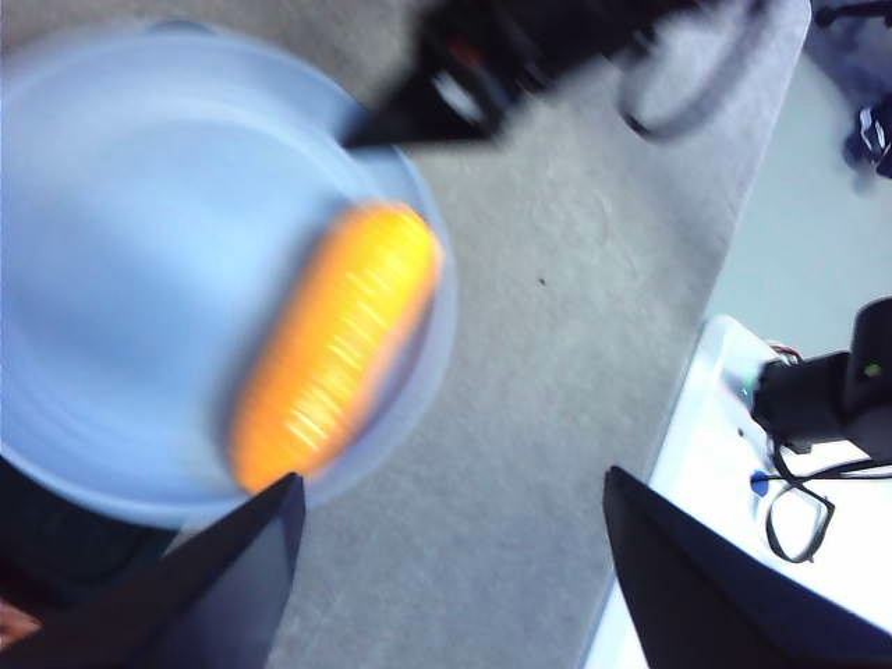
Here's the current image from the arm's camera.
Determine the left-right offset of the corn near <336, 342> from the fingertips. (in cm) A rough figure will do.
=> left by 6
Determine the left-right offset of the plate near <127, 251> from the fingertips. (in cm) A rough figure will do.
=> left by 15
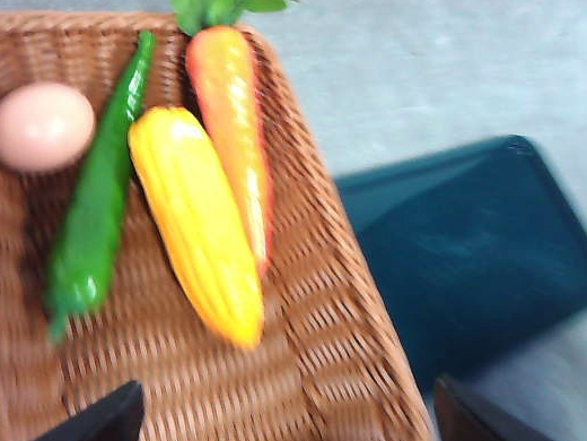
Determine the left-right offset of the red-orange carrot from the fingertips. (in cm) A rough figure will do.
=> left by 4
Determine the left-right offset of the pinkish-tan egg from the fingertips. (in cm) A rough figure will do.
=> left by 14
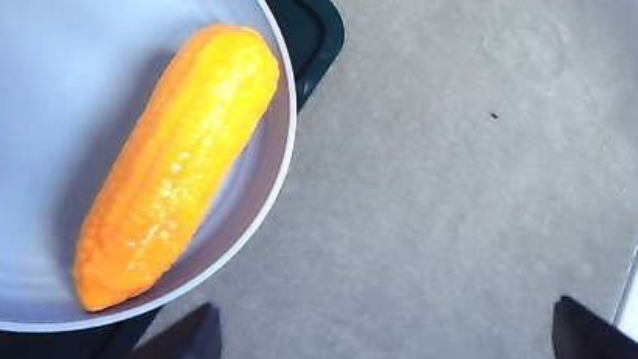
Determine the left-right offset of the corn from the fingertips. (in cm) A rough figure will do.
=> left by 9
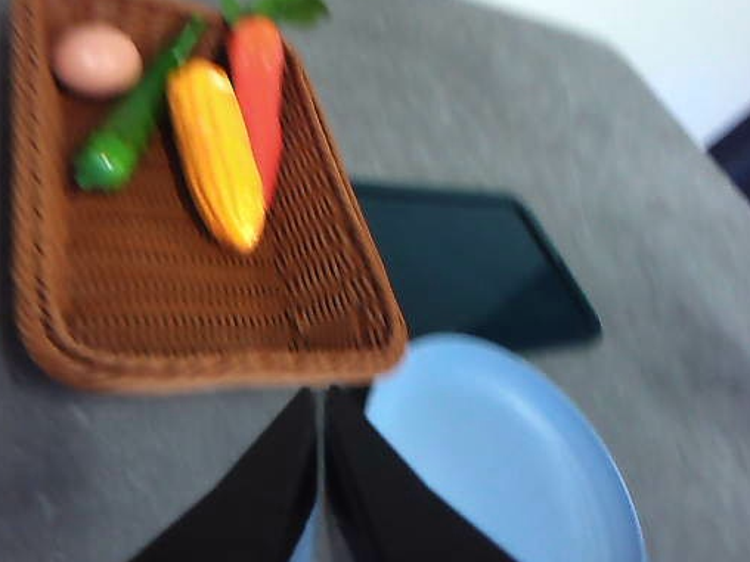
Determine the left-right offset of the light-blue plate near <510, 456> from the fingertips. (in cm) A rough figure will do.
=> right by 12
